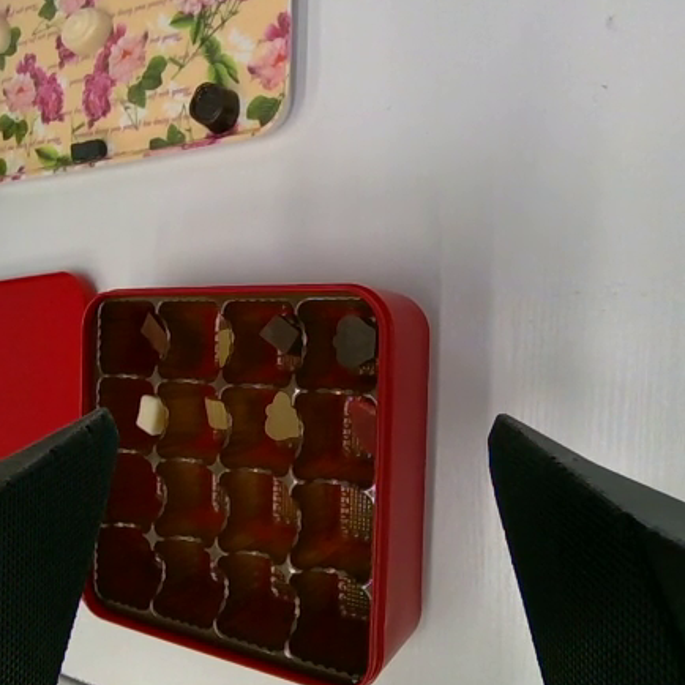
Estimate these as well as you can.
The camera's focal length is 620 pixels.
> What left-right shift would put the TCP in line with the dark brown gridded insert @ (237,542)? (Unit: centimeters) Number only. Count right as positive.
-3.6
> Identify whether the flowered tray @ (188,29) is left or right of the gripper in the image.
left
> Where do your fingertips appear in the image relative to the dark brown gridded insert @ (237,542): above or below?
above
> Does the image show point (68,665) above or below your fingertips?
below
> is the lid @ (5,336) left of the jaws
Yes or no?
yes
